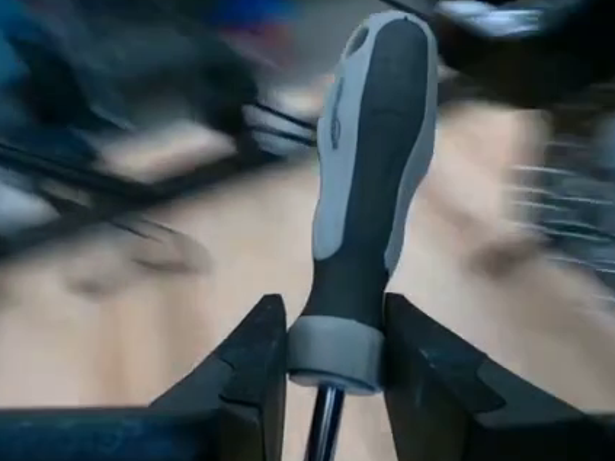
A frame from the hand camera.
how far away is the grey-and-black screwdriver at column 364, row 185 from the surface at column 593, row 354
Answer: Looks like 35.4 centimeters.
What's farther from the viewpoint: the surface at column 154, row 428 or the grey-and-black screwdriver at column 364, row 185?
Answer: I'd go with the grey-and-black screwdriver at column 364, row 185.
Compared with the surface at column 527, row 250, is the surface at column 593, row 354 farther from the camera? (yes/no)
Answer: no
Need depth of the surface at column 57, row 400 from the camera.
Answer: I'd say 42.5 centimeters.
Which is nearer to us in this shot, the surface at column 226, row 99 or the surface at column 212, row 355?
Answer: The surface at column 212, row 355 sits closer.
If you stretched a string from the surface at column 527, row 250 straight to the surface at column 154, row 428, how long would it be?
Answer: ~47.1 centimeters
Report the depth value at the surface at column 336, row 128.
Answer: 11.3 centimeters.
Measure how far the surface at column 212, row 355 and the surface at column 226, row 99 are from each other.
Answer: Just about 49.0 centimeters.
